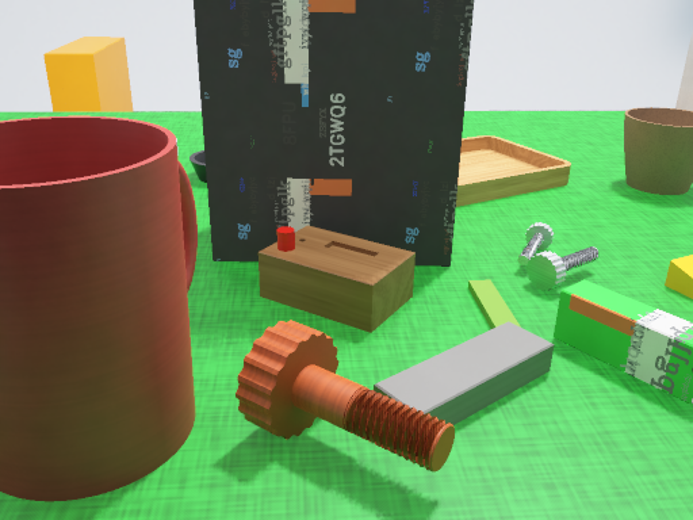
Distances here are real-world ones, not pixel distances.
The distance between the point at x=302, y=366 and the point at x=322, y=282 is 10.4 centimeters.
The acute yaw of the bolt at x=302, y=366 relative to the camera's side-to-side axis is 36°.
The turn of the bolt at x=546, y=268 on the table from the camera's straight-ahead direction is 54°.
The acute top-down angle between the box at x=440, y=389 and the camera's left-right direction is 38°.
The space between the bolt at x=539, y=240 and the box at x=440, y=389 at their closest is 9.8 centimeters.
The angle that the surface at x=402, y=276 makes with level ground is 90°.
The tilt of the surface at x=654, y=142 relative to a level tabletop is 80°.
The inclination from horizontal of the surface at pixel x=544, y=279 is 90°.
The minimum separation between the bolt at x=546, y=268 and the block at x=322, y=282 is 7.8 centimeters.
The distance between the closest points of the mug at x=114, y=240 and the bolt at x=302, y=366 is 2.2 centimeters.
